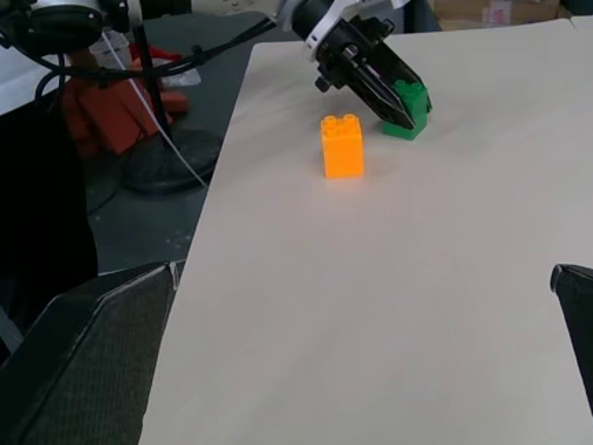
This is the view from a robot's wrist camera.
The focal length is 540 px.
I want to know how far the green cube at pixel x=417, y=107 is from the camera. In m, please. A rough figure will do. 0.45 m
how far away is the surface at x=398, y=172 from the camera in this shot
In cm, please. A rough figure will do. 44 cm
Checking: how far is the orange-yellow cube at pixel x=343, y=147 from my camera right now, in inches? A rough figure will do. 17 in
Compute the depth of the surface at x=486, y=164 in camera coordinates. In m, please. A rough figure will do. 0.44 m
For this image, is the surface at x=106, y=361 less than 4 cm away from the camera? No
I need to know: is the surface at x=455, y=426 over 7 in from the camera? Yes
